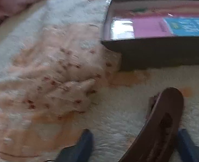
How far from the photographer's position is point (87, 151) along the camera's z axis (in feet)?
0.333

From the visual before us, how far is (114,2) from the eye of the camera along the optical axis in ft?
1.122

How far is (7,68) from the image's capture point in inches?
10.06

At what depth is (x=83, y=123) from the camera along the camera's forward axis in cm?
14.1

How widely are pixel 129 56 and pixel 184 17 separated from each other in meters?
0.192

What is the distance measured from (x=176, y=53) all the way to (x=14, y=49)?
300 millimetres

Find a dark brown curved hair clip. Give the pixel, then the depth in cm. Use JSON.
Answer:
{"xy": [142, 158], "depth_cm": 9.5}

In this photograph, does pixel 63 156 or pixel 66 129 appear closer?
pixel 63 156

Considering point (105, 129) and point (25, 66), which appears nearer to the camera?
point (105, 129)

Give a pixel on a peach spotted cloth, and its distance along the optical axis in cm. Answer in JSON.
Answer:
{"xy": [47, 87], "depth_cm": 15.3}

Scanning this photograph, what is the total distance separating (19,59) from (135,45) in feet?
0.682

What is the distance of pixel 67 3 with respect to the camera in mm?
482

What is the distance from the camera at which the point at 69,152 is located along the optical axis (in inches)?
3.56

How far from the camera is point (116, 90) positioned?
0.536 ft

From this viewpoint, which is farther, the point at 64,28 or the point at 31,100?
the point at 64,28

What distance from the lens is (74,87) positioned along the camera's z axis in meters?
0.140

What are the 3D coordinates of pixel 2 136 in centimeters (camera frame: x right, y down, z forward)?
(-10.5, 5.4, 14.7)

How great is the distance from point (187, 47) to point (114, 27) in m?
0.148

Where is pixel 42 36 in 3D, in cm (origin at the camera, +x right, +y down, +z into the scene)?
(-12.0, -9.0, 32.3)
